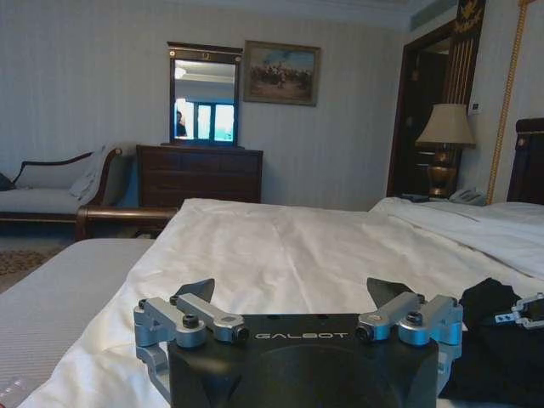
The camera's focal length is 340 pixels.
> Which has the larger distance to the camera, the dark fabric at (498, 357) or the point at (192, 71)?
the point at (192, 71)
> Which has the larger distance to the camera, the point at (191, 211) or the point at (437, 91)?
the point at (437, 91)
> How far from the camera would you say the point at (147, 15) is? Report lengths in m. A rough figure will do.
3.2 metres
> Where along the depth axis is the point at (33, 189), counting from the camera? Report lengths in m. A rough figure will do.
3.1 metres
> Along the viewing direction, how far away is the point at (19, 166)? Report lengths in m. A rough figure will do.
3.3 metres
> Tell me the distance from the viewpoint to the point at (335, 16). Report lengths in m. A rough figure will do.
3.5 metres
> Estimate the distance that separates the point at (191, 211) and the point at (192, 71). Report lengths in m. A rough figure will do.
2.3 metres
